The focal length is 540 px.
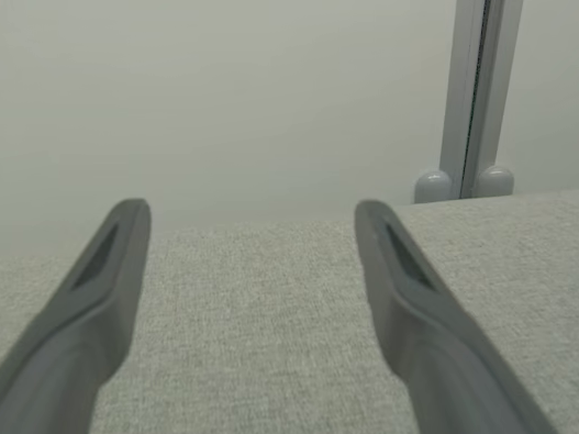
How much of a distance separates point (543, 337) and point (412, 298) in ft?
0.442

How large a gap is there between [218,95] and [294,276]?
32.7cm

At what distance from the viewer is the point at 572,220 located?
10.59 inches

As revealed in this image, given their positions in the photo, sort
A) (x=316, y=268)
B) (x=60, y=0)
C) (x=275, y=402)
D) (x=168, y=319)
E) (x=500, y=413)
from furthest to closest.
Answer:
(x=60, y=0) > (x=316, y=268) > (x=168, y=319) > (x=275, y=402) > (x=500, y=413)

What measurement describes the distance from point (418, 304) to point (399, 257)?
0.013 metres

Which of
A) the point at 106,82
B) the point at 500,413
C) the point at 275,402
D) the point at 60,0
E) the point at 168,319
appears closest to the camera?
the point at 500,413

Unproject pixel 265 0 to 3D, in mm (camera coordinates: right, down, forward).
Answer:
(-21, -198, 481)

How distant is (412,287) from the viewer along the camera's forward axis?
0.081 meters

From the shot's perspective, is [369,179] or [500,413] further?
[369,179]

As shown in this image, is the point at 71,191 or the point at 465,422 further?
the point at 71,191

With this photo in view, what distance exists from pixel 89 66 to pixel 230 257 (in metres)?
0.328

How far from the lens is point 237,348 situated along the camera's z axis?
192 millimetres

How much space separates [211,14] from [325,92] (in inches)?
5.28

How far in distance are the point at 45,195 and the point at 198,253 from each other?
36.3cm

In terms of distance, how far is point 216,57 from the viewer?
501 millimetres

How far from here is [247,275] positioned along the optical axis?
23.6 centimetres

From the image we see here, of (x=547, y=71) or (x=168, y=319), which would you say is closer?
(x=168, y=319)

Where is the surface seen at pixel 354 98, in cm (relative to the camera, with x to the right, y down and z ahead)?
(6.6, -11.9, 53.7)

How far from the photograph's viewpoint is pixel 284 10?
1.597 ft

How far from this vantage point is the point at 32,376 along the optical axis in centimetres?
6.8

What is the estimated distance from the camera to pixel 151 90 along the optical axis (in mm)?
509

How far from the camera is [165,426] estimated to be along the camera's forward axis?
6.43 inches

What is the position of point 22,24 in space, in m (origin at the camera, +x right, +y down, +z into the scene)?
(-0.240, -0.173, 0.465)
